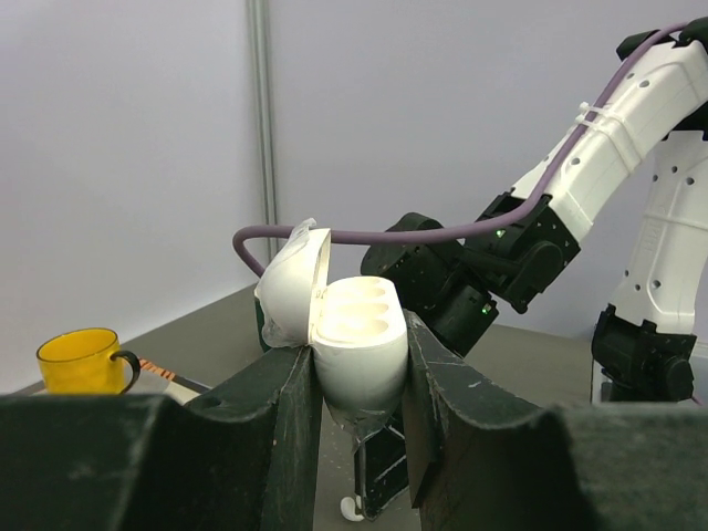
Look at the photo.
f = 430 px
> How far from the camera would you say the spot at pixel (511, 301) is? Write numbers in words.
thirty-four centimetres
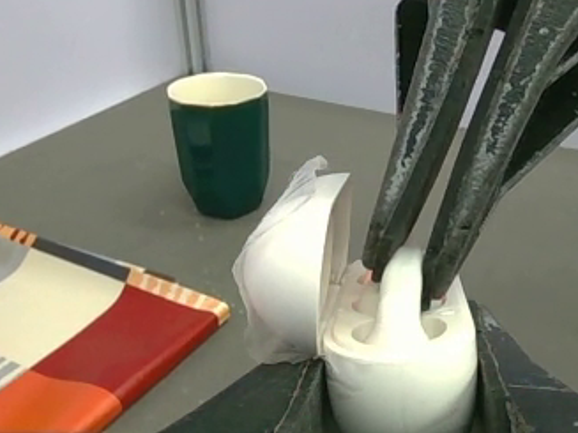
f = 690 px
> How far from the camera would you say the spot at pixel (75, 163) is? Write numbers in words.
seventy-six centimetres
